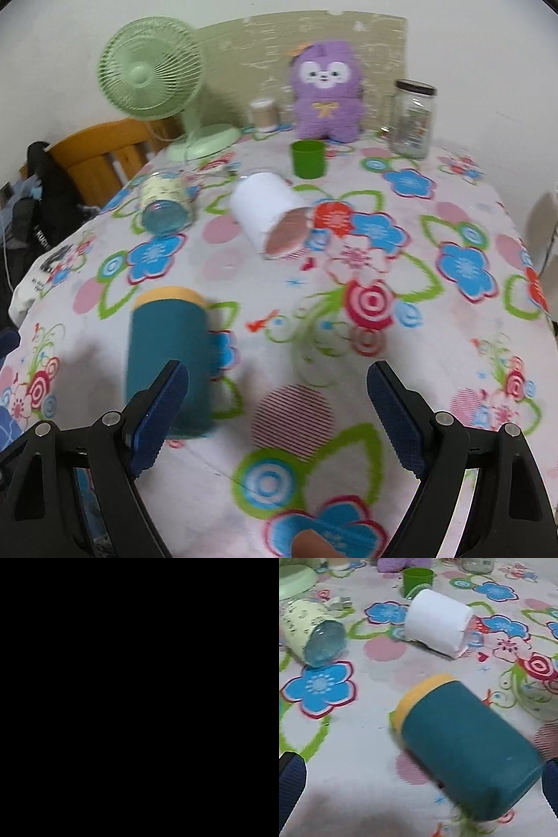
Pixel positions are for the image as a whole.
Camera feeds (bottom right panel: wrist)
Measure the width of the white cup at [440, 623] from the image. In cm, please.
7.4
Work out whether the flowered tablecloth at [350, 767] or the pale patterned cup at [311, 635] is the more distant one.
pale patterned cup
What depth does the camera see the small green cup at [418, 582] at, in cm?
44.1
What's the range from the camera to the white cup at [440, 623], in cm?
31.1
